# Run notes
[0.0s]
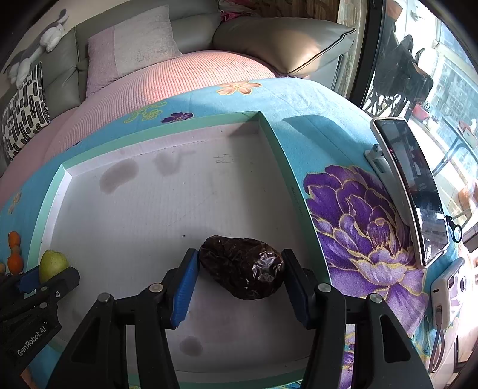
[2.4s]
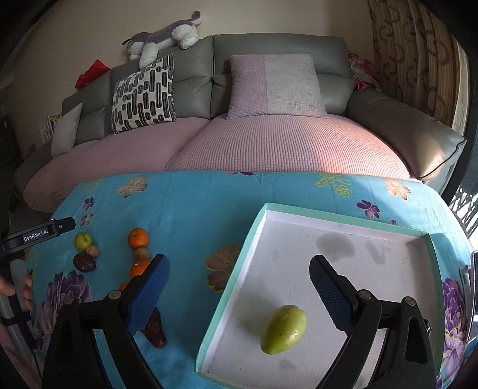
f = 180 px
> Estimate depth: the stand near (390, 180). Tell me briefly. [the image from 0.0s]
Roughly 160 mm.
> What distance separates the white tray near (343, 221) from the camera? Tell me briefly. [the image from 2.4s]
Looks like 229 mm.
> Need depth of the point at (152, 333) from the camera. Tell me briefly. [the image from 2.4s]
144 mm or so.
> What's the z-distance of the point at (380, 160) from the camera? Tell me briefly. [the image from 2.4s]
It's roughly 387 mm from the lens.
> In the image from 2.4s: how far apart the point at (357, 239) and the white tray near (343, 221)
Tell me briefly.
Close to 37 mm.
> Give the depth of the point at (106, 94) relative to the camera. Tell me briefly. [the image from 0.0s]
The point at (106, 94) sits about 366 mm away.
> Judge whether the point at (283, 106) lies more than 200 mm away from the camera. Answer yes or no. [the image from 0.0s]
Yes.
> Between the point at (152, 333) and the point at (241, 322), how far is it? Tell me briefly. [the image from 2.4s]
About 98 mm.
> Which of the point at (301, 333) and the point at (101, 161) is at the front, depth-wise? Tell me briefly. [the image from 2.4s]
The point at (301, 333) sits closer.
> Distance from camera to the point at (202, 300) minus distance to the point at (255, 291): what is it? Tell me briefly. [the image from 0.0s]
Just about 24 mm.
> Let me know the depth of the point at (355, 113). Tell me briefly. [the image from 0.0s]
Roughly 239 mm from the viewpoint.
